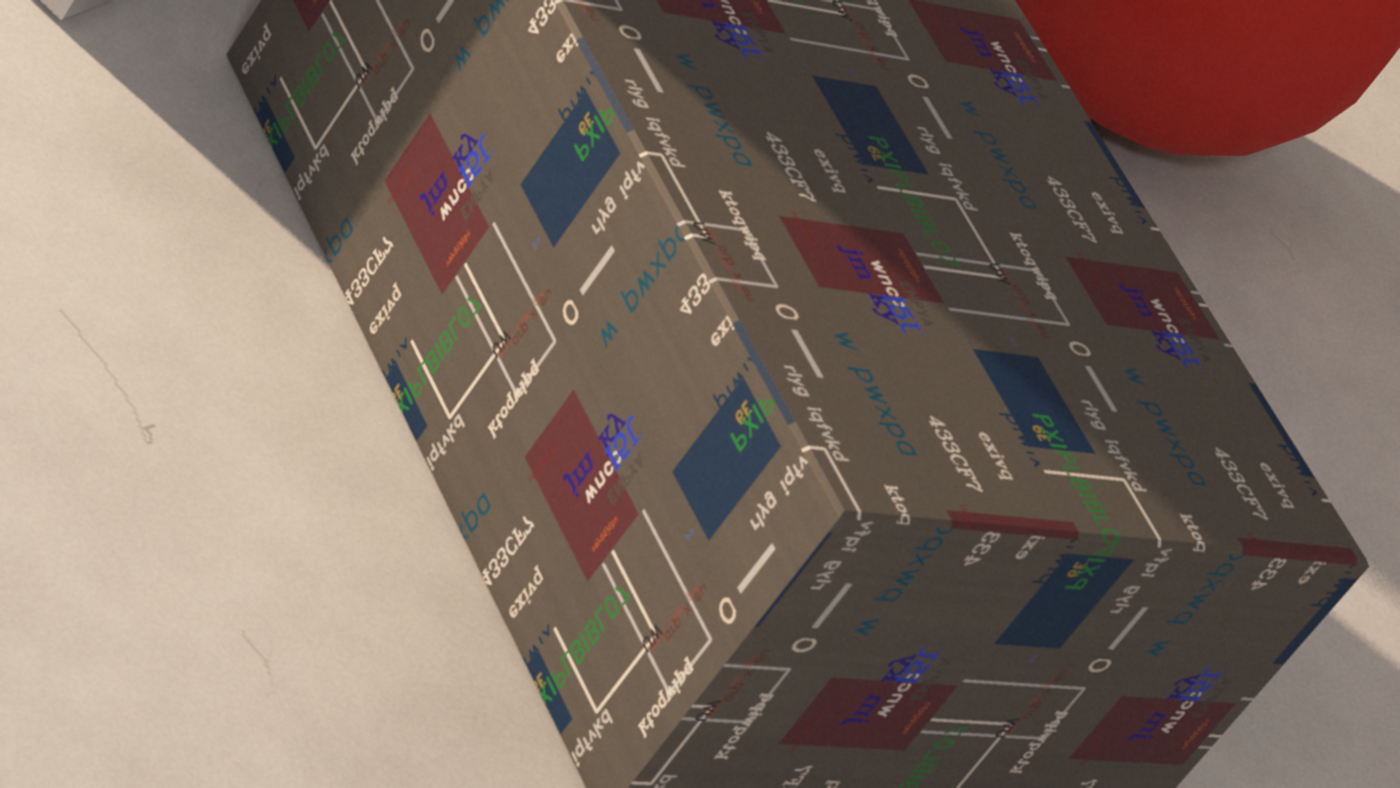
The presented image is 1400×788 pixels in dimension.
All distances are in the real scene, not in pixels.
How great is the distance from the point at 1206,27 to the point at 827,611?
236 millimetres

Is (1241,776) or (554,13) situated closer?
(554,13)

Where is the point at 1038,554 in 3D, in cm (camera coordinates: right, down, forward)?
(4.7, 2.2, 68.3)

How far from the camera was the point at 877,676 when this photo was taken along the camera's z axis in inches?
27.17

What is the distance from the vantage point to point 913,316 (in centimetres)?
70.2

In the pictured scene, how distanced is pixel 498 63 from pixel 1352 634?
0.666 feet

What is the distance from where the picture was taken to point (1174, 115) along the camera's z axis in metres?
0.891

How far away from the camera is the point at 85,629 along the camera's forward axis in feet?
2.166

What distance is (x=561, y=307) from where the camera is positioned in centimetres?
70.6

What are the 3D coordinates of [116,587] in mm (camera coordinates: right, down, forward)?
(-80, 26, 670)

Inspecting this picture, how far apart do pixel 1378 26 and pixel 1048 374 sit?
202 mm

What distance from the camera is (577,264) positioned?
704mm

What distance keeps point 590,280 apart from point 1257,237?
253mm

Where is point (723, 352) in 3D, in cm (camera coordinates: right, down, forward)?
(0.3, -0.6, 67.7)

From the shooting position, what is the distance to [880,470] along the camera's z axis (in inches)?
26.31

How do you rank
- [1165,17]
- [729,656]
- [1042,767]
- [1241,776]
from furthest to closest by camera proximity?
[1165,17], [1241,776], [1042,767], [729,656]

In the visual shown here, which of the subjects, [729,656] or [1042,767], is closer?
[729,656]

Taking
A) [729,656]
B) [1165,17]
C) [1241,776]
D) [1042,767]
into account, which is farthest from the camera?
[1165,17]

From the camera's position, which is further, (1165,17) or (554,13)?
(1165,17)

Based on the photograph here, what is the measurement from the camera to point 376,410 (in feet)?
2.402

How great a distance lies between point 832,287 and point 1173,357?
65 mm

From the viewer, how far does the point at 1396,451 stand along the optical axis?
35.14 inches

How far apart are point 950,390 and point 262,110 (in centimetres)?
13.6
